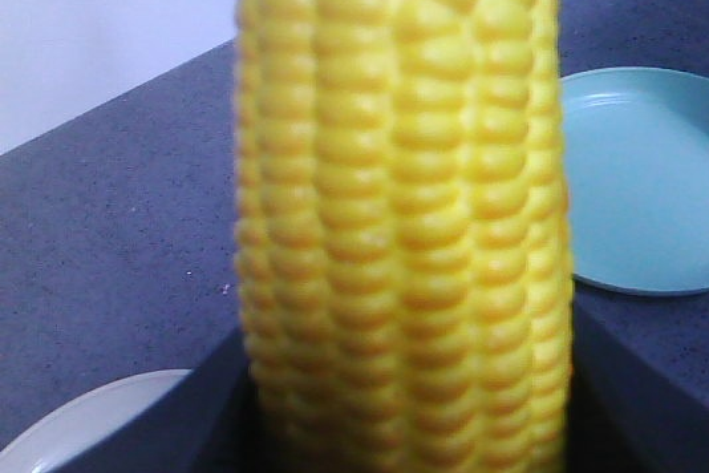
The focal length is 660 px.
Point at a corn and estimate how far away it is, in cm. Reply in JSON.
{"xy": [405, 262], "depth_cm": 7.6}
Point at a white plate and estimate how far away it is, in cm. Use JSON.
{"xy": [96, 415], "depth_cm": 35.2}
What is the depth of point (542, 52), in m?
0.082
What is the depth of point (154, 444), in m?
0.073
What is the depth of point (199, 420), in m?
0.077
